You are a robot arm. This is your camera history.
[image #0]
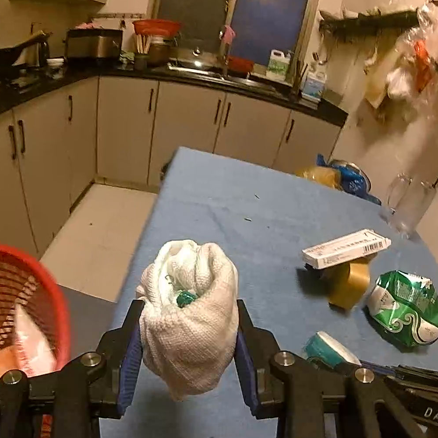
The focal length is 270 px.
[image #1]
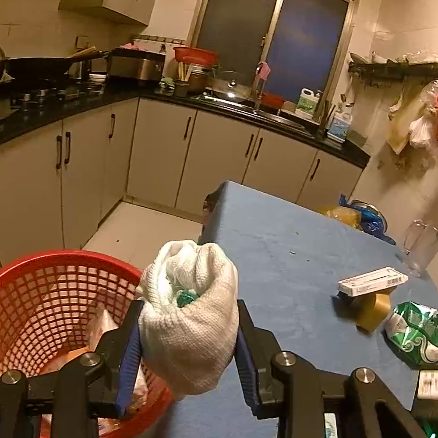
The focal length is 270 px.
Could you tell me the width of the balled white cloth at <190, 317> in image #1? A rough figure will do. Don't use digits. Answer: Four centimetres.
